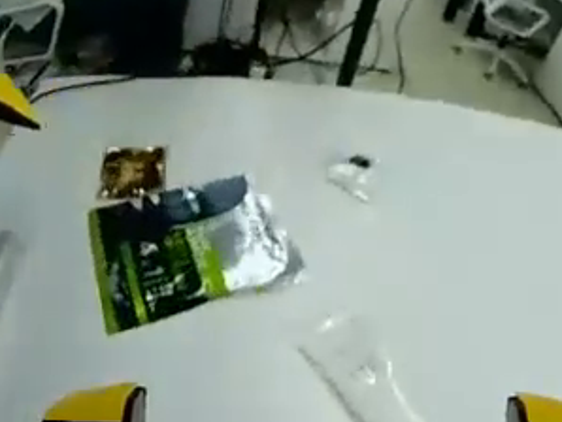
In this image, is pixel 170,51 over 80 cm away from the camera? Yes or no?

Yes

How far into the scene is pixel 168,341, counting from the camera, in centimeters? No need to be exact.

26

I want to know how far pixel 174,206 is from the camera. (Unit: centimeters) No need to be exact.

33

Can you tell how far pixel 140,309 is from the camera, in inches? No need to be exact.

10

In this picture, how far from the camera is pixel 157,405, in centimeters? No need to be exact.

23

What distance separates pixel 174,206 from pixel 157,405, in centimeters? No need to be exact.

16

